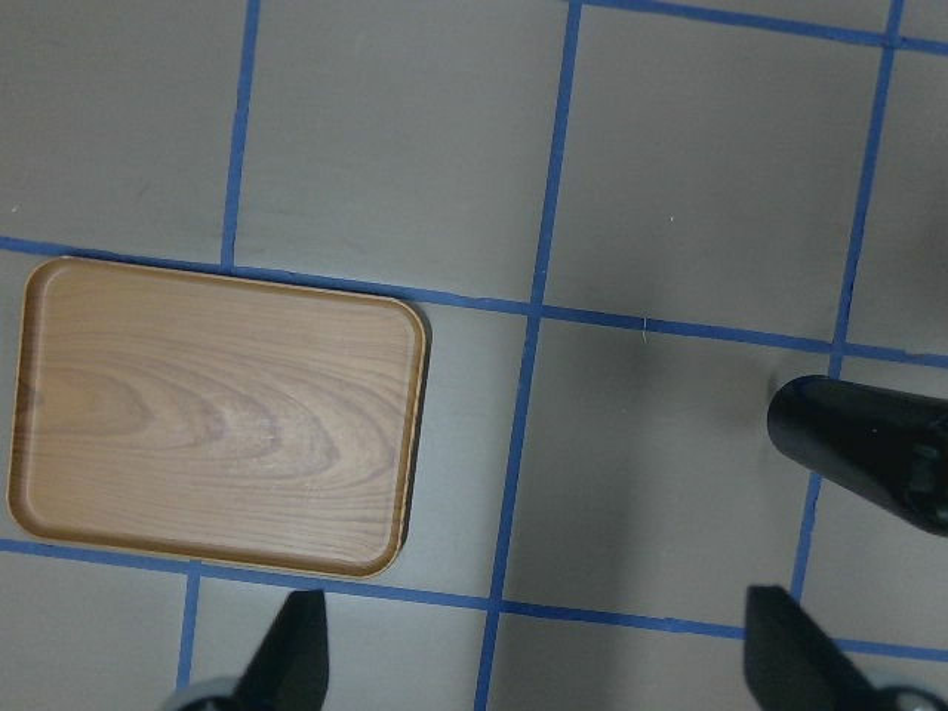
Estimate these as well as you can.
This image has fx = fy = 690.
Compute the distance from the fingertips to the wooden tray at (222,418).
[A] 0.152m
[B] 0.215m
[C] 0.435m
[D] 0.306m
C
